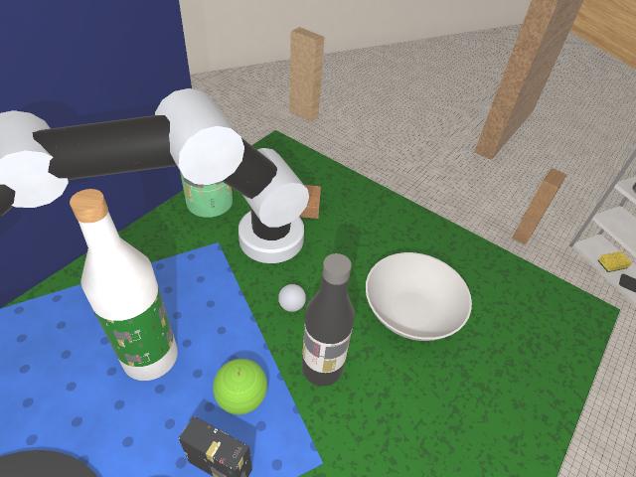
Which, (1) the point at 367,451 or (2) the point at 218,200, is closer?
(1) the point at 367,451

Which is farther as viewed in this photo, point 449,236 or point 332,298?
point 449,236

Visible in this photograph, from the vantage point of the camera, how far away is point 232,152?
0.595 metres

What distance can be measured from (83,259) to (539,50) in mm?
2062

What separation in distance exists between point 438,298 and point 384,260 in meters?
0.108

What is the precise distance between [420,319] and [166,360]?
381 millimetres

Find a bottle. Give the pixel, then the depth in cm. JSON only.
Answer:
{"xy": [328, 324], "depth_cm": 54.7}

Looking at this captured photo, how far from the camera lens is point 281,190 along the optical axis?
69.0cm

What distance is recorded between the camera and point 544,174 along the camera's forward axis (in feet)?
7.951

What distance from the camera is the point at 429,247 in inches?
33.25

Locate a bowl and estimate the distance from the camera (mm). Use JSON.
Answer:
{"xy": [418, 296], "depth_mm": 764}

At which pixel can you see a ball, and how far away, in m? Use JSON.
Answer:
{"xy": [291, 297], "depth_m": 0.705}

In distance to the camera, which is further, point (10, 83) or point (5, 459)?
point (10, 83)

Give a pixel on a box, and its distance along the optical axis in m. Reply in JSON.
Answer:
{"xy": [215, 450], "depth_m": 0.508}

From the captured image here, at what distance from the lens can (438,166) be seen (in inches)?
94.99

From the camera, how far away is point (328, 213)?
0.889 metres

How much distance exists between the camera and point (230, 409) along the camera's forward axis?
0.585 meters

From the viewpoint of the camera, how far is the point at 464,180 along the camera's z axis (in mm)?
2350

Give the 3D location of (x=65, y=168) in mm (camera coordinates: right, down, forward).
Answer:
(-314, -87, 583)

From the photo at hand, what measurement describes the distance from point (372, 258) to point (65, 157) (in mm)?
490

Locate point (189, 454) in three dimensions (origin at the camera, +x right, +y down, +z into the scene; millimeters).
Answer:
(-149, 250, 545)
